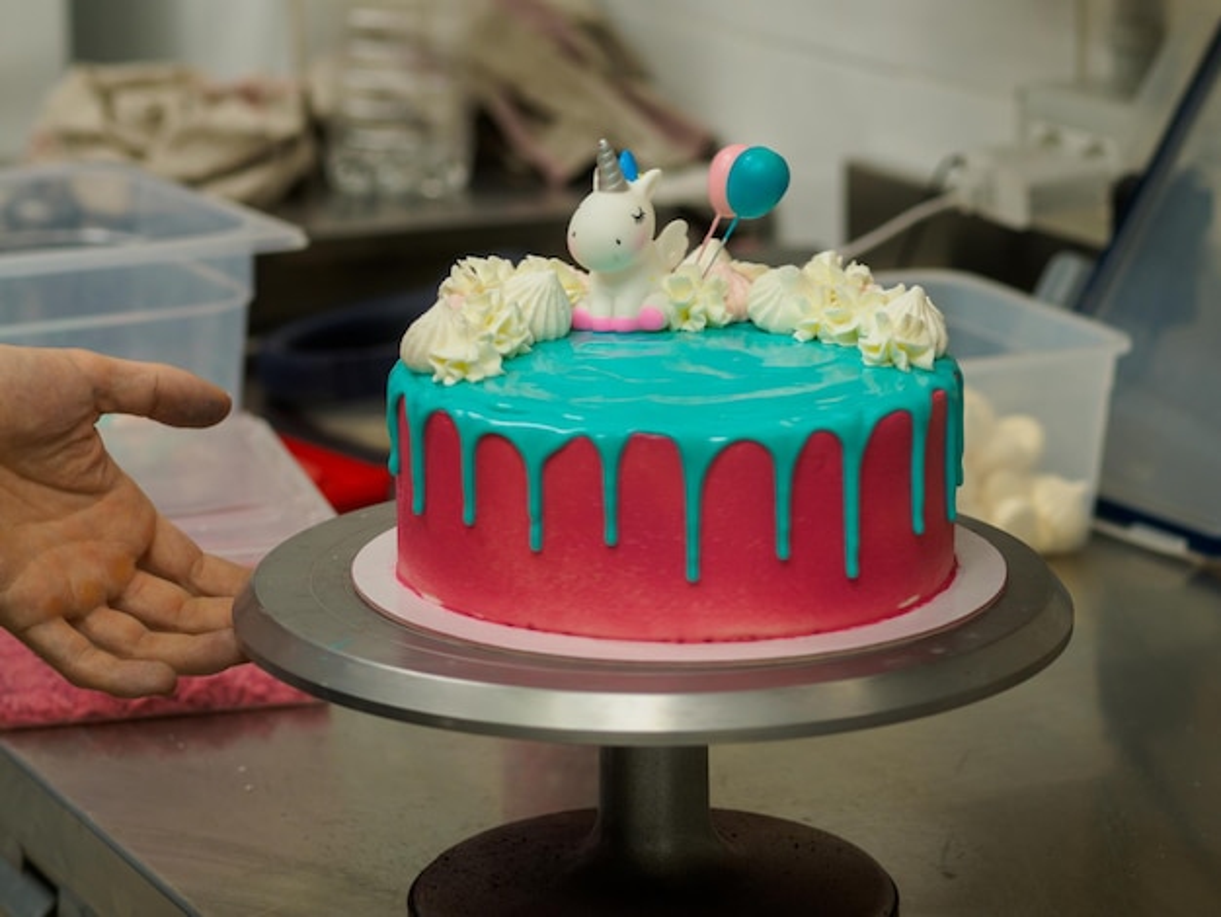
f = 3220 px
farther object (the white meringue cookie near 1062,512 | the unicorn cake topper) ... The white meringue cookie.
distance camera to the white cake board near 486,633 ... 112 centimetres.
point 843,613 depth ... 112 centimetres.
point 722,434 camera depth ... 109 centimetres.
